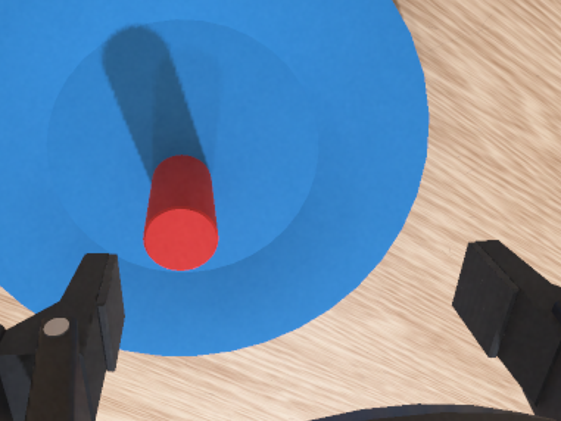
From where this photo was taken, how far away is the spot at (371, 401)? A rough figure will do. Around 336mm.
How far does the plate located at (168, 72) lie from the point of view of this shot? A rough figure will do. 206mm, roughly.
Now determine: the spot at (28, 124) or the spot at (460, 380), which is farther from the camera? The more distant is the spot at (460, 380).
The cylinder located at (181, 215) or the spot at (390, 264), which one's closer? That would be the cylinder located at (181, 215).
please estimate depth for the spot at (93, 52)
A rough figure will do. 195mm from the camera.
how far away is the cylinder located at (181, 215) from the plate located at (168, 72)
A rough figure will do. I get 71mm.
